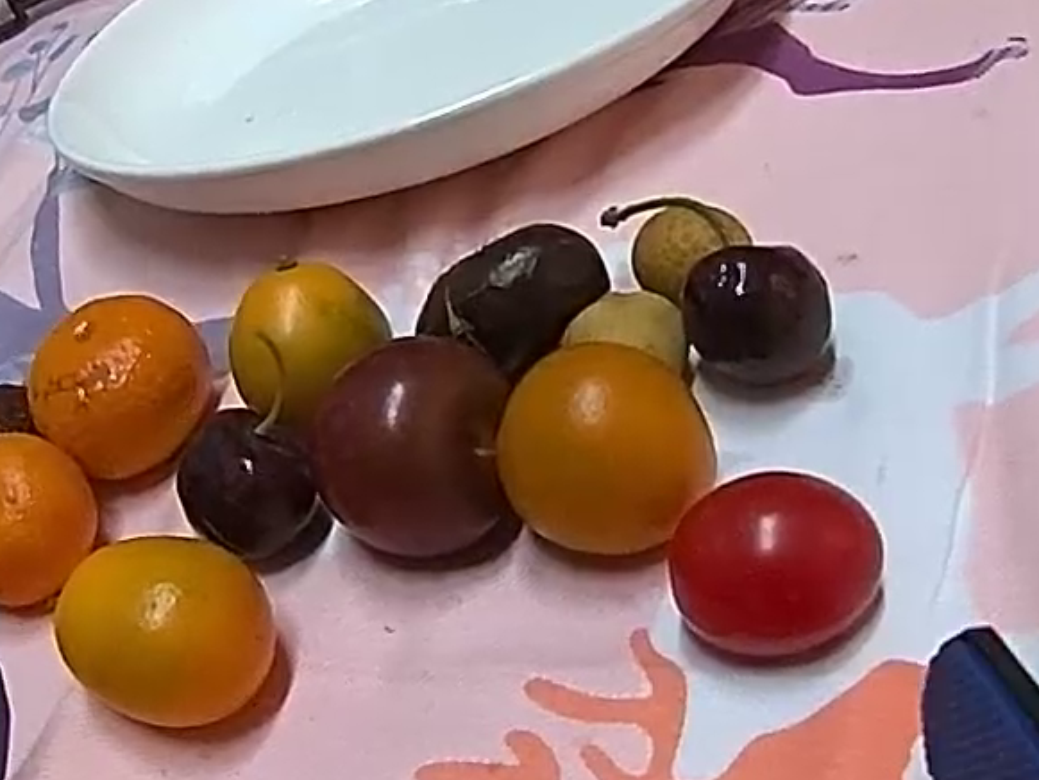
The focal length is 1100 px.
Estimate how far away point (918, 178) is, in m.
0.243
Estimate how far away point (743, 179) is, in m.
0.265
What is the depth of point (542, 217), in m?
0.279
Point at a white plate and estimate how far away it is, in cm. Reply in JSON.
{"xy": [413, 22], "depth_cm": 38.8}
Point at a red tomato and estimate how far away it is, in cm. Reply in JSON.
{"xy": [780, 555], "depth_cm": 15.6}
